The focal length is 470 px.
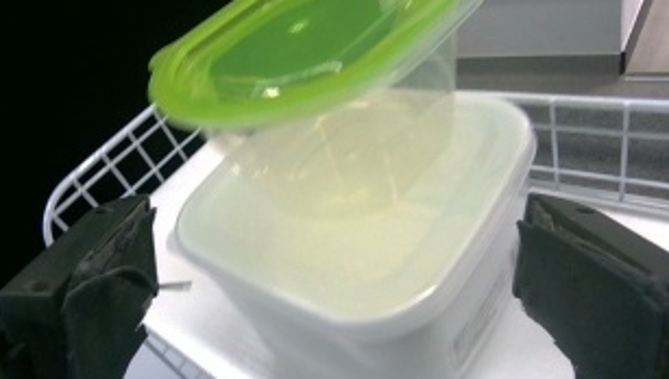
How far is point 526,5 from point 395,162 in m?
1.600

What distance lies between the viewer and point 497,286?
176 mm

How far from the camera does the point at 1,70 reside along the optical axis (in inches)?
36.97

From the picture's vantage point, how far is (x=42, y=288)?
0.066 meters

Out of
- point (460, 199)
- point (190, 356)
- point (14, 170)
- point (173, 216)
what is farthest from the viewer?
point (14, 170)

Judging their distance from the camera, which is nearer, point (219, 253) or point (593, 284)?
point (593, 284)

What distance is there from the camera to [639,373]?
0.241ft

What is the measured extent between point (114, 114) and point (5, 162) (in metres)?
0.271

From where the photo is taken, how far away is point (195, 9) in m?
1.240

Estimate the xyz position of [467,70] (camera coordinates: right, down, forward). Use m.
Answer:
(0.485, -0.438, 1.794)

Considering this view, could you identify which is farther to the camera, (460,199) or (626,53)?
(626,53)

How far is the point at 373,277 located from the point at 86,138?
114.9 cm

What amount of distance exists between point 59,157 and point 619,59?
161.2cm

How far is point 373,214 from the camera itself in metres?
0.166

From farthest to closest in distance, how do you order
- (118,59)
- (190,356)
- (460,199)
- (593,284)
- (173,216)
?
(118,59) → (173,216) → (190,356) → (460,199) → (593,284)

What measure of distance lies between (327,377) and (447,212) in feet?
0.287

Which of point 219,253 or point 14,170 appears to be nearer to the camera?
point 219,253

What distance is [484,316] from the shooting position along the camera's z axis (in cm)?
17.2

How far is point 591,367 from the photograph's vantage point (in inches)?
3.27

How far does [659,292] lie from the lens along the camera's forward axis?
0.229ft

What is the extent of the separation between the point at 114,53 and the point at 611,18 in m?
1.400

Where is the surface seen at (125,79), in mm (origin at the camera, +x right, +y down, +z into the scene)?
(-525, -276, 1147)

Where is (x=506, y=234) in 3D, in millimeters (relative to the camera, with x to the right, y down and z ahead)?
(60, 16, 170)
